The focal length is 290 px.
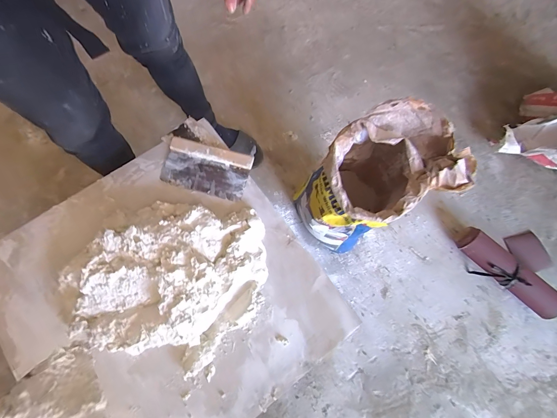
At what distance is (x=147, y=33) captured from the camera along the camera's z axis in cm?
54.4

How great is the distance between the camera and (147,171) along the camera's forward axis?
0.650 metres

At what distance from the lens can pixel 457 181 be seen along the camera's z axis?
56.8 centimetres

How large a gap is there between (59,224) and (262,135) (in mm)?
650

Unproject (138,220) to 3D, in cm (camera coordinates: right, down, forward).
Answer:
(-28.1, 2.3, 57.5)

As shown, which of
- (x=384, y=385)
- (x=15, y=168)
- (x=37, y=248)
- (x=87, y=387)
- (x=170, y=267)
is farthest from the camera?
(x=15, y=168)

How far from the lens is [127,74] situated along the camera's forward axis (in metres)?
1.045

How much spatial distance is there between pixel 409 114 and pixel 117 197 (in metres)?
0.640

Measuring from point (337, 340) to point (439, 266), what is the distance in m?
0.548

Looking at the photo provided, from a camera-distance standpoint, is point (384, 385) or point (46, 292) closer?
point (46, 292)

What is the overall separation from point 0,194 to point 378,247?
1250 millimetres

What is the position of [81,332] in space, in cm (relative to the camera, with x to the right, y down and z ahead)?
(-36.1, 22.5, 52.7)

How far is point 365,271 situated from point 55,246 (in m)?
0.835

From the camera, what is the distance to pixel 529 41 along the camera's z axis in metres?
1.136

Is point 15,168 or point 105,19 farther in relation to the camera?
point 15,168

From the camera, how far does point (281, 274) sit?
616 mm

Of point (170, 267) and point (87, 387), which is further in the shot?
point (170, 267)

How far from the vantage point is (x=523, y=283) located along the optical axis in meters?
0.868

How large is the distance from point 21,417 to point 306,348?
0.435 meters

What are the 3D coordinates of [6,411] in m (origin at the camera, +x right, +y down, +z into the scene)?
(-0.336, 0.249, 0.354)

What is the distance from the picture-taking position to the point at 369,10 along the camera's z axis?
1173 mm

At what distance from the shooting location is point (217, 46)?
1144mm

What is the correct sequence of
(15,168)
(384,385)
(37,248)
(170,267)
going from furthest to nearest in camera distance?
(15,168) > (384,385) > (37,248) > (170,267)
